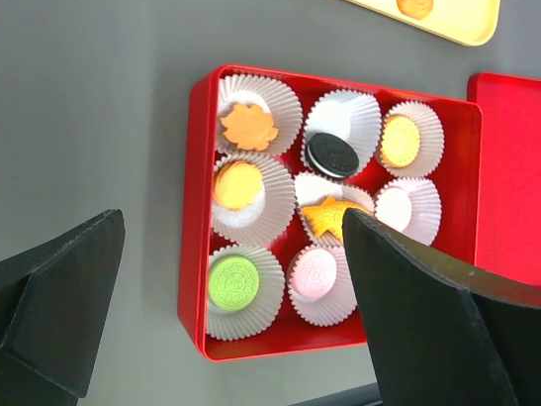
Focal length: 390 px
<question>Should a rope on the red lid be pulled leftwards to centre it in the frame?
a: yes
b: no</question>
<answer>a</answer>
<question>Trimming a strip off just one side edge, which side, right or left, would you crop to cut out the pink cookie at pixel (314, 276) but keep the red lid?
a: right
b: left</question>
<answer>b</answer>
